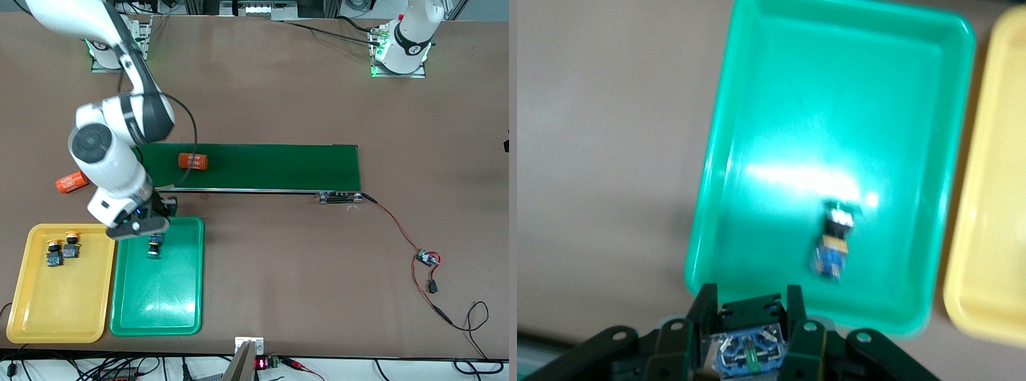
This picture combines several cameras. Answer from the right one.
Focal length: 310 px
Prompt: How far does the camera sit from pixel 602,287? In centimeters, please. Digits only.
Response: 33.6

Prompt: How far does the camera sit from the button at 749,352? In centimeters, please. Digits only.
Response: 13.4

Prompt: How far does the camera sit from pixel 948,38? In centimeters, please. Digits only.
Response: 32.3

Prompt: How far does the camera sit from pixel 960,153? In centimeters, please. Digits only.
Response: 32.3

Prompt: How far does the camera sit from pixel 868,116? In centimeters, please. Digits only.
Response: 33.5

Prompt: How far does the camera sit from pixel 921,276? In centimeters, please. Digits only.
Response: 31.4

